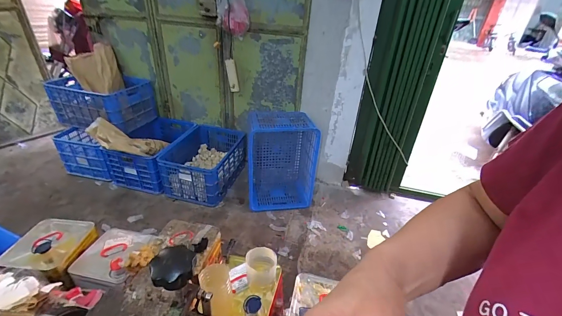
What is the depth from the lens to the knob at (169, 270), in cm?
25.5
